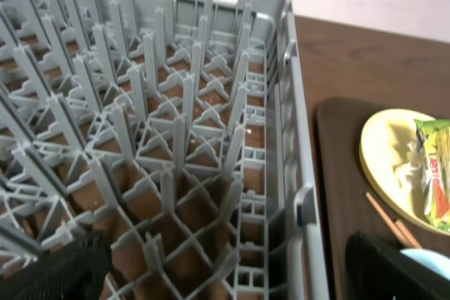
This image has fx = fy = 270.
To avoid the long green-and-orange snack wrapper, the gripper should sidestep left.
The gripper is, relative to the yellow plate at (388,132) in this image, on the left.
